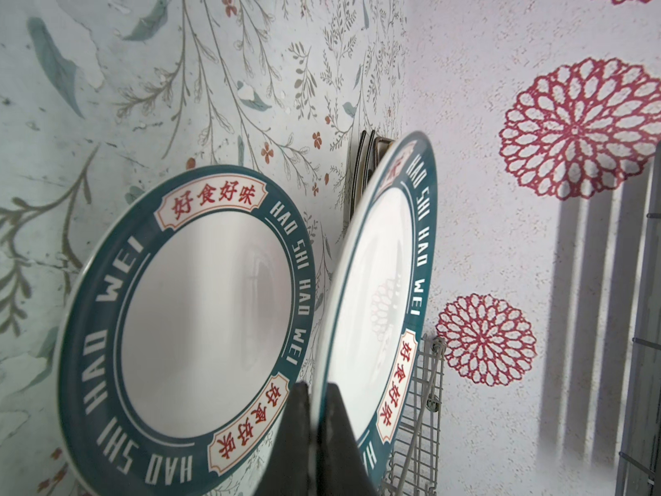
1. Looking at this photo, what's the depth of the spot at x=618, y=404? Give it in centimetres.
48.4
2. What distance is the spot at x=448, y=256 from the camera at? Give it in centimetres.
58.6
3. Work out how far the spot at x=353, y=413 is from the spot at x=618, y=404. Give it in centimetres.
57.9
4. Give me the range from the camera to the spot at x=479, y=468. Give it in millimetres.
592
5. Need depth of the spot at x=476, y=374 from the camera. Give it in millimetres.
581
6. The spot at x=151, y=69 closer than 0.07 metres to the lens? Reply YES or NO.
NO.
